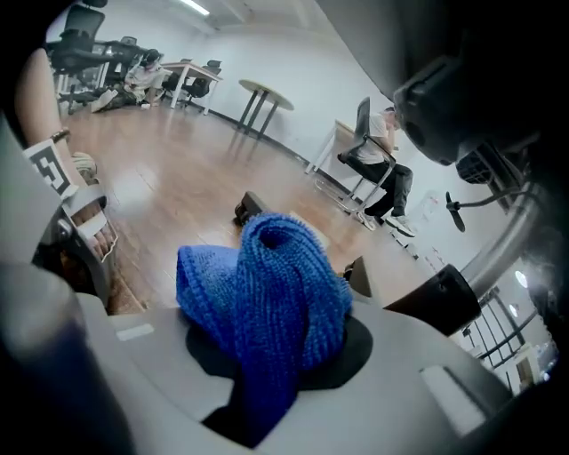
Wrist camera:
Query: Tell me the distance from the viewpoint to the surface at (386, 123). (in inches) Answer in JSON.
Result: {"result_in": 30.6}
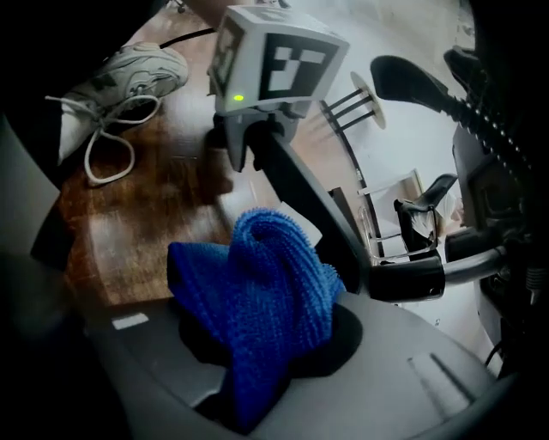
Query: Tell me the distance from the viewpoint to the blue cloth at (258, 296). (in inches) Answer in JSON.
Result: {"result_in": 2.4}
